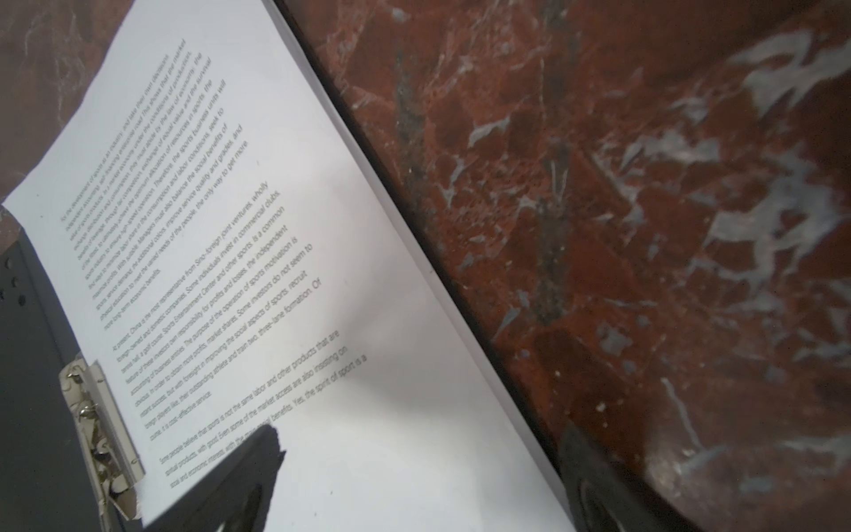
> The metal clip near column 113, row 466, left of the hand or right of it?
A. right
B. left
B.
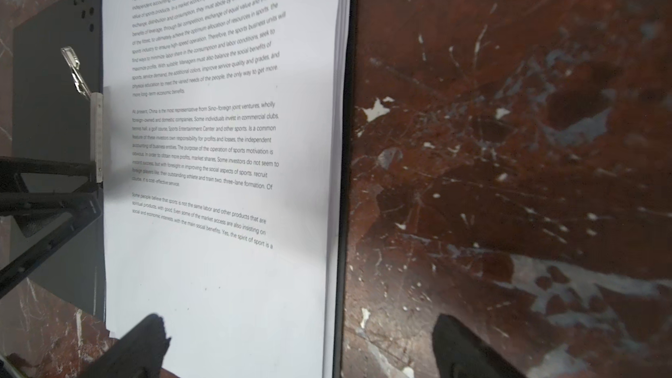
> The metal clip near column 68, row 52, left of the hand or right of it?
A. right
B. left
B.
